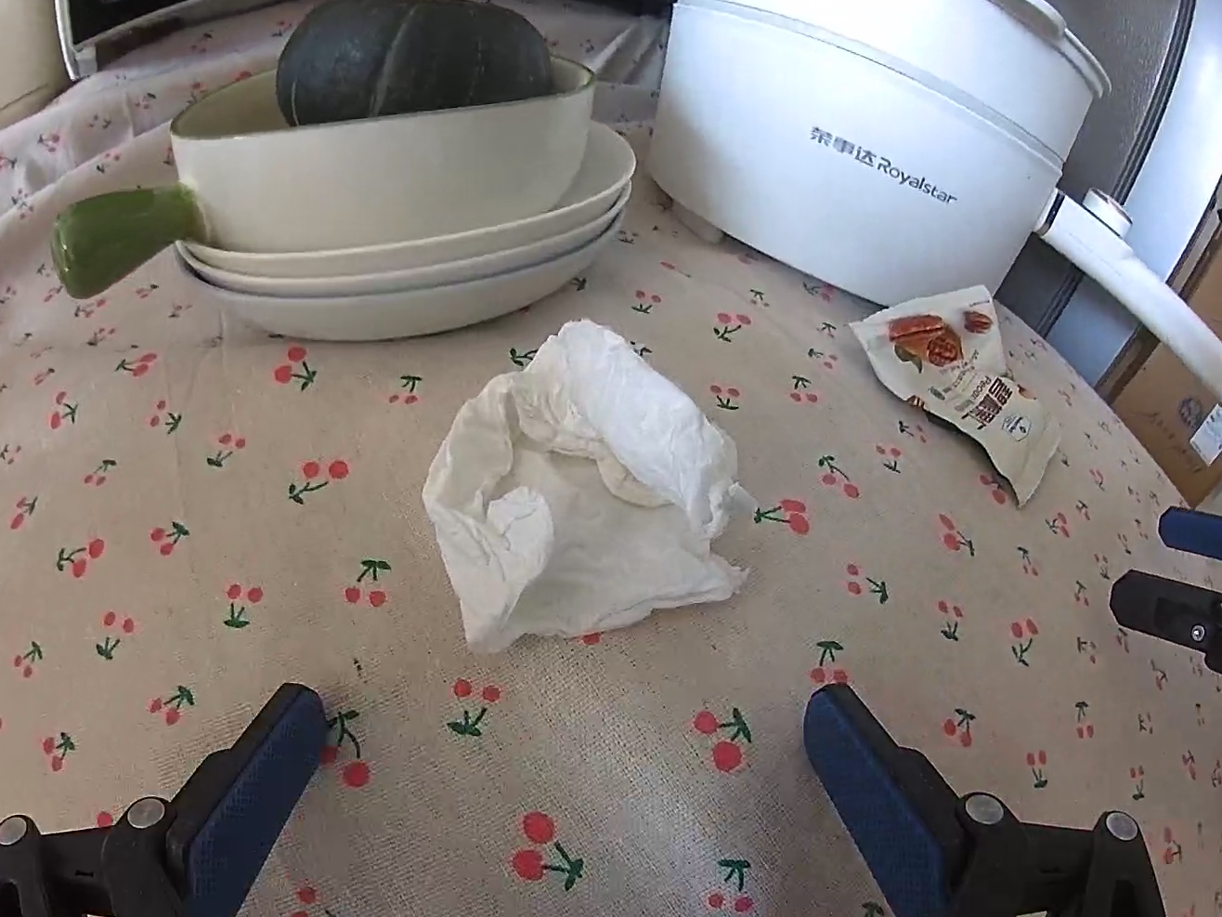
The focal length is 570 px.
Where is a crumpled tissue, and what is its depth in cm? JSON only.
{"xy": [587, 492], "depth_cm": 13.8}
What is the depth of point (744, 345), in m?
0.192
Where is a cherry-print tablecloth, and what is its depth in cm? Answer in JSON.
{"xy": [123, 566], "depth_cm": 11.7}
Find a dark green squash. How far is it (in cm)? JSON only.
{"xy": [410, 57], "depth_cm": 12.0}
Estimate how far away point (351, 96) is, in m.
0.125
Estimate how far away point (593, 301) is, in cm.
19.3
